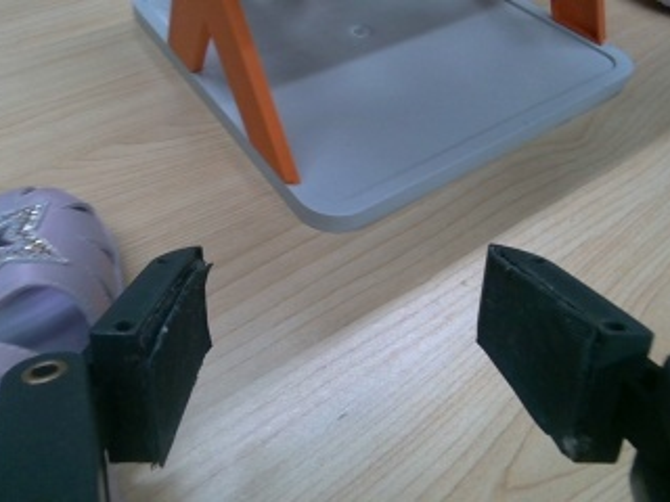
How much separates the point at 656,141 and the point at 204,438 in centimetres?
28.4

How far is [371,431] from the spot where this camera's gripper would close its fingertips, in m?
0.079

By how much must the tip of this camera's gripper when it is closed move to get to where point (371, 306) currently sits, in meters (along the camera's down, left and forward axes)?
(0.016, -0.016, 0.081)

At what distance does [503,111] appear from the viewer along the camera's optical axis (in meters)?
0.265

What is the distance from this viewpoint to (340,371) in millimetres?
178

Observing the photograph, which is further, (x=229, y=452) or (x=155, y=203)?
(x=155, y=203)

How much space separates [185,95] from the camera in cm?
26.9

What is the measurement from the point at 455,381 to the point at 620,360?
4.44 inches

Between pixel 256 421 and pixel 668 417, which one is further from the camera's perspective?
pixel 256 421

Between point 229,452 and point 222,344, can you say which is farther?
point 222,344

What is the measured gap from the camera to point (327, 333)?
0.611 feet

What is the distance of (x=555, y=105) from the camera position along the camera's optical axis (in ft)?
0.888

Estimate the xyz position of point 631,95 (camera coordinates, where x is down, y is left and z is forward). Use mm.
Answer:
(-97, -182, 296)

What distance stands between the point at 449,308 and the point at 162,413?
14.7 centimetres

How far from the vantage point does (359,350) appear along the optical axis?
183 mm

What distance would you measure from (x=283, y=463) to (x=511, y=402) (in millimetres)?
88

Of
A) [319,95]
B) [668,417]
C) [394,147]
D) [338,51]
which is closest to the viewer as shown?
[668,417]

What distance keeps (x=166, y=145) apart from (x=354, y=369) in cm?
15.8

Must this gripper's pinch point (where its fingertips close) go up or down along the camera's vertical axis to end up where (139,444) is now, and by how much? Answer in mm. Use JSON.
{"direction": "down", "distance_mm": 23}

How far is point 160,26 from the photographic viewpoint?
29.7cm

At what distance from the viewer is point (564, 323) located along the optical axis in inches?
3.09

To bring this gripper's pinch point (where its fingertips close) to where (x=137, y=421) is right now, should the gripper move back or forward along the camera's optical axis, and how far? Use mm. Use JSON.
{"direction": "back", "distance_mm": 46}

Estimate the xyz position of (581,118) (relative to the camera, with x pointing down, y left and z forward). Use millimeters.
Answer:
(-78, -144, 279)

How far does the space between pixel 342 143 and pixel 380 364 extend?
11.8cm

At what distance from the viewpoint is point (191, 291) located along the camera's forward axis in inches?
3.41

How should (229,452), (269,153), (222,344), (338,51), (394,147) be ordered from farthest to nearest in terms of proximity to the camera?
(338,51) → (394,147) → (269,153) → (222,344) → (229,452)

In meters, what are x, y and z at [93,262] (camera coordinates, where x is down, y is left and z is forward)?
(0.004, 0.087, 0.155)
